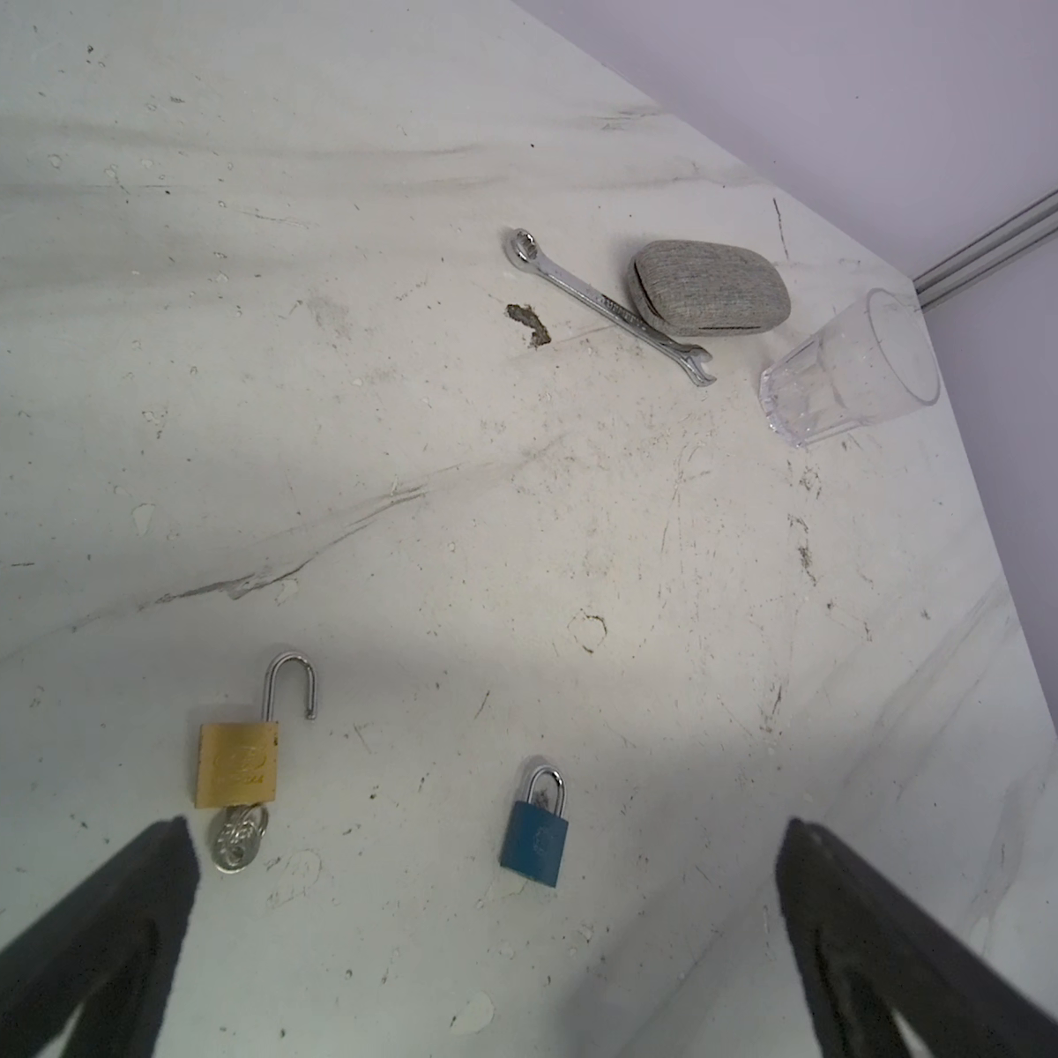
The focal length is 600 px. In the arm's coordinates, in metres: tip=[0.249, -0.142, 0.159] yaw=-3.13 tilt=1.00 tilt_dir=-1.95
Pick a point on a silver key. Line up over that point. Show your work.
Silver key: pixel (238, 838)
Where the gripper would land: (275, 837)
Offset right in the image ≈ -0.012 m
Offset up in the image ≈ 0.000 m
Image right, in the arm's axes = (cos(yaw), sin(yaw)) = (cos(-3.13), sin(-3.13)) = (-1.000, -0.012)
Image up, in the arm's axes = (-sin(yaw), cos(yaw)) = (0.012, -1.000)
Move = offset right × image right + offset up × image up = -0.012 × (-1.000, -0.012) + 0.000 × (0.012, -1.000) = (0.012, 0.000) m
Target = tip + move = (0.249, -0.142) + (0.012, 0.000) = (0.261, -0.142) m
Length of the move = √(0.012² + 0.000²) = 0.012 m
Lined up before moving (within 0.02 m)? 0.012 < 0.02, so yes
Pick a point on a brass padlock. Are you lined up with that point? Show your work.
Brass padlock: pixel (236, 765)
Where the gripper would land: (275, 837)
Offset right in the image ≈ -0.018 m
Offset up in the image ≈ 0.021 m
Image right, in the arm's axes = (cos(yaw), sin(yaw)) = (cos(-3.13), sin(-3.13)) = (-1.000, -0.012)
Image up, in the arm's axes = (-sin(yaw), cos(yaw)) = (0.012, -1.000)
Move = offset right × image right + offset up × image up = -0.018 × (-1.000, -0.012) + 0.021 × (0.012, -1.000) = (0.018, -0.021) m
Target = tip + move = (0.249, -0.142) + (0.018, -0.021) = (0.267, -0.163) m
Length of the move = √(0.018² + (-0.021)²) = 0.028 m
Lined up (within 0.02 m)? 0.028 ≥ 0.02, so no
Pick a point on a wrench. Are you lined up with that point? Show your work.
Wrench: pixel (607, 307)
Where the gripper would land: (275, 837)
Offset right in the image ≈ 0.165 m
Offset up in the image ≈ 0.285 m
Image right, in the arm's axes = (cos(yaw), sin(yaw)) = (cos(-3.13), sin(-3.13)) = (-1.000, -0.012)
Image up, in the arm's axes = (-sin(yaw), cos(yaw)) = (0.012, -1.000)
Move = offset right × image right + offset up × image up = 0.165 × (-1.000, -0.012) + 0.285 × (0.012, -1.000) = (-0.162, -0.287) m
Target = tip + move = (0.249, -0.142) + (-0.162, -0.287) = (0.087, -0.429) m
Length of the move = √((-0.162)² + (-0.287)²) = 0.330 m
Lined up (within 0.02 m)? 0.330 ≥ 0.02, so no
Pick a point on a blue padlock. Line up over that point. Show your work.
Blue padlock: pixel (536, 840)
Where the gripper would land: (275, 837)
Offset right in the image ≈ 0.101 m
Offset up in the image ≈ -0.003 m
Image right, in the arm's axes = (cos(yaw), sin(yaw)) = (cos(-3.13), sin(-3.13)) = (-1.000, -0.012)
Image up, in the arm's axes = (-sin(yaw), cos(yaw)) = (0.012, -1.000)
Move = offset right × image right + offset up × image up = 0.101 × (-1.000, -0.012) + (-0.003) × (0.012, -1.000) = (-0.101, 0.002) m
Target = tip + move = (0.249, -0.142) + (-0.101, 0.002) = (0.148, -0.140) m
Length of the move = √((-0.101)² + 0.002²) = 0.101 m
Lined up before moving (within 0.02 m)? 0.101 ≥ 0.02, so no
